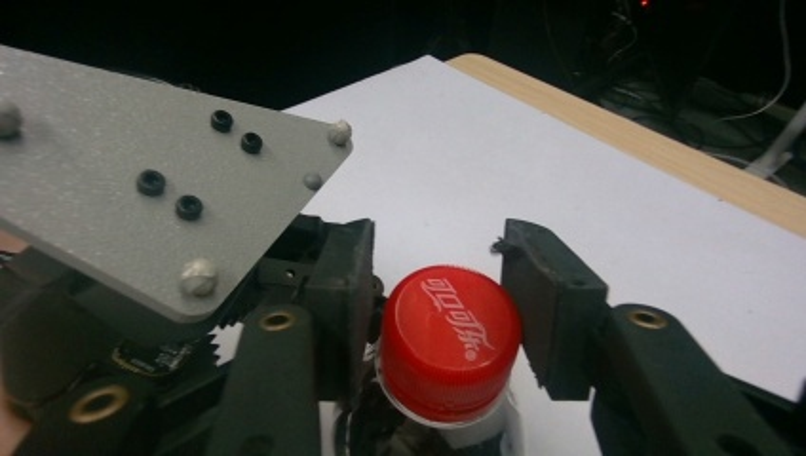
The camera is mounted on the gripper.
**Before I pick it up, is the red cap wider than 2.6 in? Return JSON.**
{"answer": false}

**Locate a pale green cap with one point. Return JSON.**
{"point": null}

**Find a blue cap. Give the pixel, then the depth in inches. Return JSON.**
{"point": null, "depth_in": null}

